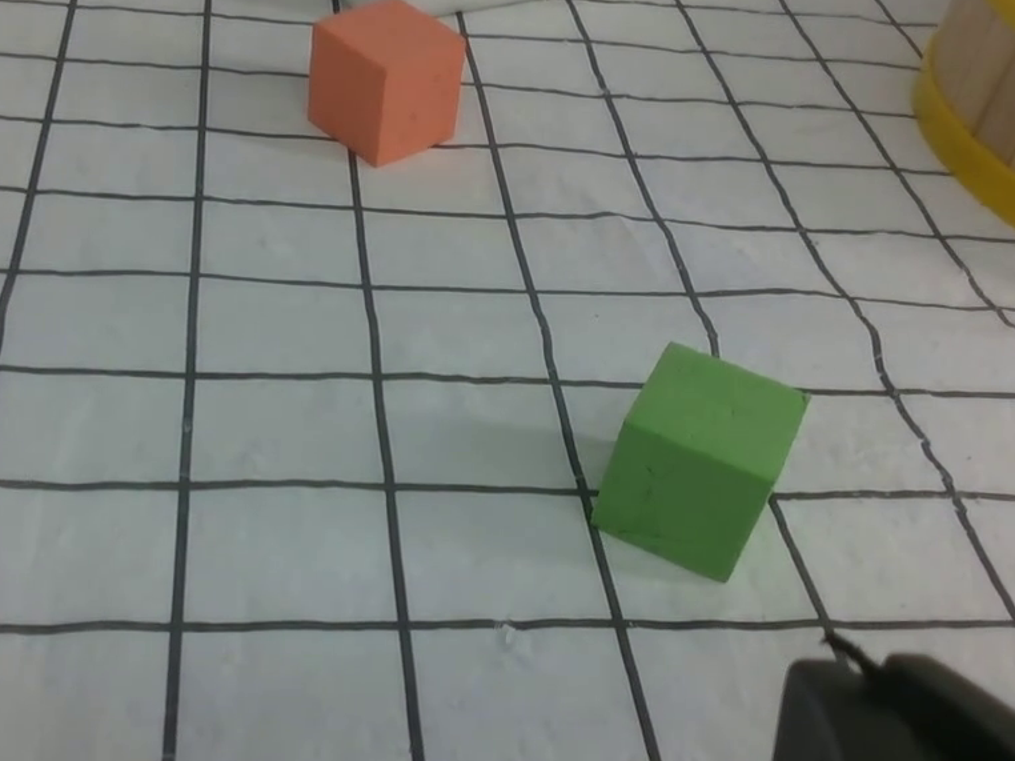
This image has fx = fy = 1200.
### With the gripper opened to 2 centimetres, will the green cube at (714, 415) fit between the fingers? Answer yes or no.
no

### Camera-to-green cube at (714, 415) range? In centimetres, please. A rough figure will do. Answer in a sentence.
The green cube at (714, 415) sits about 27 centimetres away.

